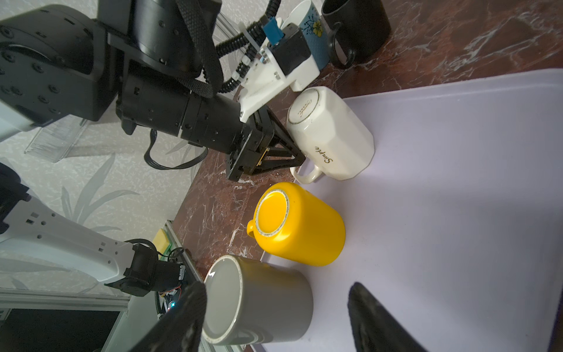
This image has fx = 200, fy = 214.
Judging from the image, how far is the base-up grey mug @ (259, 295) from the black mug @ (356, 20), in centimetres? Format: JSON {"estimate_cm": 38.5}
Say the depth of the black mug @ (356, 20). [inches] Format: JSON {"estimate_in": 12.2}
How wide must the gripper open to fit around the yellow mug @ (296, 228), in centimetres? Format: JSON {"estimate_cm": 7.4}
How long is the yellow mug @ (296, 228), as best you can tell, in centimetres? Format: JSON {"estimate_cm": 11.7}
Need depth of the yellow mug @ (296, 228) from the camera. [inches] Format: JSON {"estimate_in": 7.8}
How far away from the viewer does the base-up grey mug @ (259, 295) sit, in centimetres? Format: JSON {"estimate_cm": 19.6}
